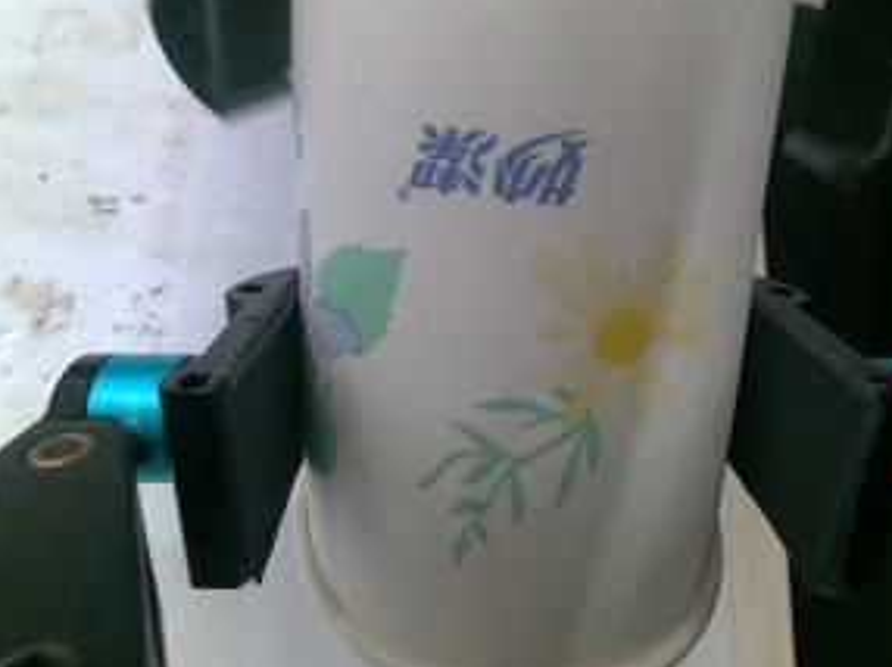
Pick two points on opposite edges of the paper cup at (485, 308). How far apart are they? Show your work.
Physical span ≈ 4.5 cm
Endpoints: (307, 308), (746, 308)
Span in the image = 746 - 307 = 439 px
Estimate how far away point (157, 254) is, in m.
0.181
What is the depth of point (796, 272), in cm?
27.2
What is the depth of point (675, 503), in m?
0.070
